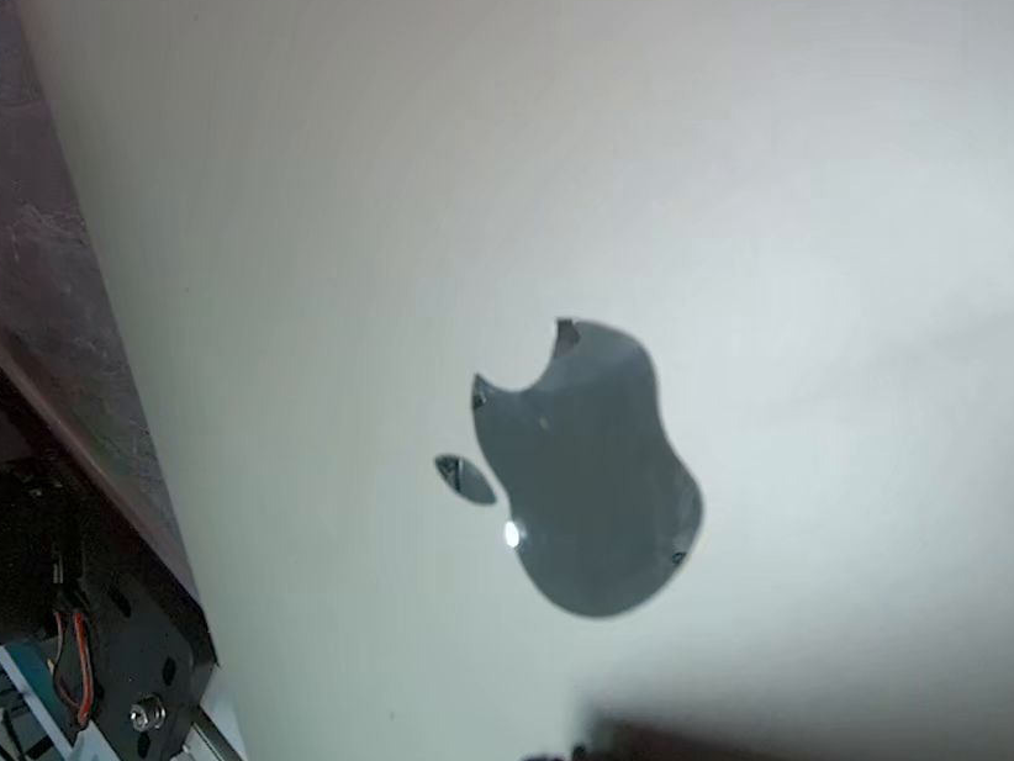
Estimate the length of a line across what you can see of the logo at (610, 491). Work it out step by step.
Real size ≈ 2.5 cm
Endpoints: (521, 387), (677, 569)
Size in pixels = √((677 - 521)² + (569 - 387)²) = 240 px
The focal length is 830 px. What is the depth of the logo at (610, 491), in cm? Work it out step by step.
Distance = focal length × real size / size in pixels = 830 × 2.5 / 240 = 8.6 cm
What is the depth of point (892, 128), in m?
0.06
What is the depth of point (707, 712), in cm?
8.7
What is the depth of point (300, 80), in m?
0.12
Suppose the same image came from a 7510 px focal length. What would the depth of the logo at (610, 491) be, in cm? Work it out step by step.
Distance = focal length × real size / size in pixels = 7510 × 2.5 / 240 = 78.2 cm
